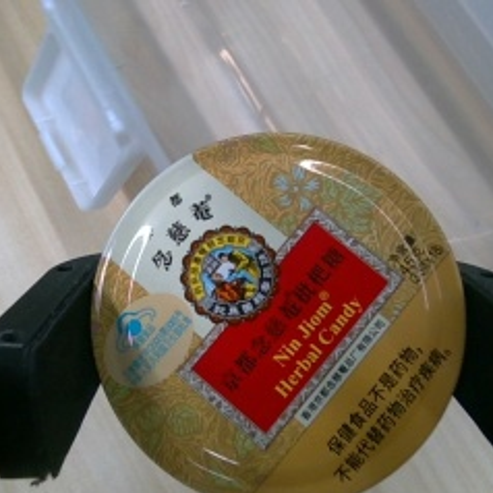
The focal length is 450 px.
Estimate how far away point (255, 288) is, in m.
0.072
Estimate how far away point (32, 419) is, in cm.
6.4
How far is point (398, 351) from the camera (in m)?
0.071
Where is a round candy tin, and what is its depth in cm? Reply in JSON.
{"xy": [280, 305], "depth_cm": 7.2}
